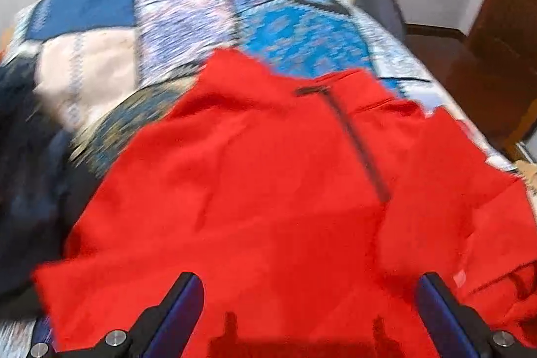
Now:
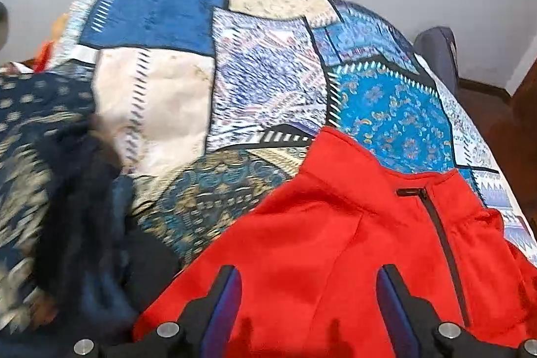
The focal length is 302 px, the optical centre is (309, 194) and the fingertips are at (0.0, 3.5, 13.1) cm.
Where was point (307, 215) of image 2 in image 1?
[202, 117]
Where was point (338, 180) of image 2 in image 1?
[229, 85]
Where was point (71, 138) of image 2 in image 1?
[11, 91]
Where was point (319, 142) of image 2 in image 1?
[212, 59]
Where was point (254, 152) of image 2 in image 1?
[166, 85]
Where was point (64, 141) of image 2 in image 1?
[6, 93]
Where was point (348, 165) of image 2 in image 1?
[240, 72]
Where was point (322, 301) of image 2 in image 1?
[218, 184]
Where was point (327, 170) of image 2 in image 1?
[219, 78]
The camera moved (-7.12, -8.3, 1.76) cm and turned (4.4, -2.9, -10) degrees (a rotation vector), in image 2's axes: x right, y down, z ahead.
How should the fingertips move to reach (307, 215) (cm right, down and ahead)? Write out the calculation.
Match in image 1: (202, 117)
Lens distortion: too large to triangulate
Depth by eye ~ 25.2 cm
Right of the camera = (x - centre x) * depth / focal length = (307 - 309) * 25.2 / 302 = -0.2 cm
Down from the camera = (y - centre y) * depth / focal length = (215 - 194) * 25.2 / 302 = 1.8 cm
Offset = (right, down, depth) - fingertips = (-0.2, 1.8, 25.2) - (0.0, 3.5, 13.1) = (-0.2, -1.7, 12.1) cm
Is that point where the fingertips would close? no
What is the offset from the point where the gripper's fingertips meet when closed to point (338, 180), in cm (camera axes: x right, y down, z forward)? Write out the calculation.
Match in image 1: (229, 85)
Lens distortion: too large to triangulate
Depth by eye ~ 26.3 cm
Right of the camera = (x - centre x) * depth / focal length = (338 - 309) * 26.3 / 302 = 2.5 cm
Down from the camera = (y - centre y) * depth / focal length = (180 - 194) * 26.3 / 302 = -1.2 cm
Offset = (right, down, depth) - fingertips = (2.5, -1.2, 26.3) - (0.0, 3.5, 13.1) = (2.5, -4.7, 13.2) cm
Is that point where the fingertips would close? no
